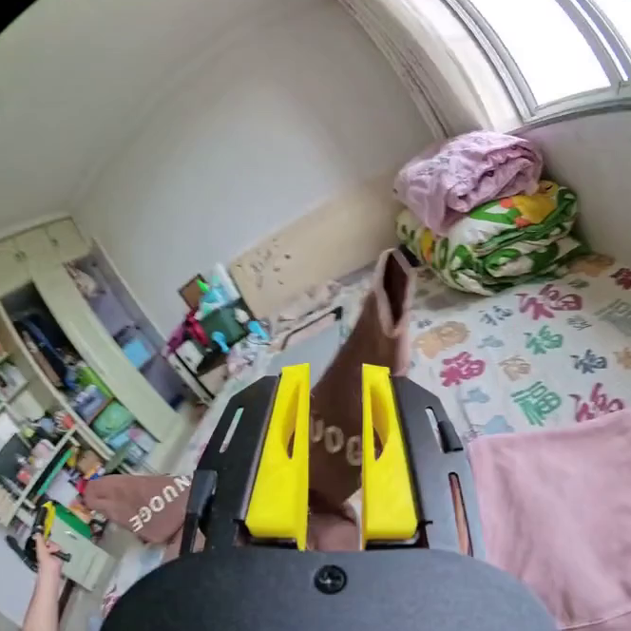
**Question:** How far off is the spot at pixel x=215, y=372 from the spot at pixel x=225, y=192? Report lengths in m. Reply in plain English.
**Answer:** The estimated distance from the spot at pixel x=215, y=372 to the spot at pixel x=225, y=192 is 1.81 metres.

**Question:** Say the depth of the spot at pixel x=215, y=372. Report lengths in m. Reply in plain English.
**Answer:** The spot at pixel x=215, y=372 appears at a camera distance of 2.49 metres.

**Question:** If you measured straight from the spot at pixel x=364, y=208 to the spot at pixel x=324, y=269 with a ruler, what would you get? Report lengths in m. Reply in plain English.
**Answer:** The vector from the spot at pixel x=364, y=208 to the spot at pixel x=324, y=269 has a length of 0.70 metres.

**Question:** Quick one: depth of the spot at pixel x=324, y=269? Report lengths in m. Reply in plain English.
**Answer:** Relative to the camera, the spot at pixel x=324, y=269 sits at a depth of 2.71 metres.

**Question:** Please estimate how far the spot at pixel x=161, y=183 lies from the spot at pixel x=306, y=182. Report lengths in m. Reply in plain English.
**Answer:** The real-world distance between the spot at pixel x=161, y=183 and the spot at pixel x=306, y=182 is approximately 1.60 metres.

**Question:** Under 6 metres from the camera, the spot at pixel x=225, y=192?
**Answer:** yes

**Question:** The spot at pixel x=161, y=183 is how far from the camera? Report lengths in m. Reply in plain English.
**Answer:** The estimated depth of the spot at pixel x=161, y=183 from the camera is 2.61 metres.

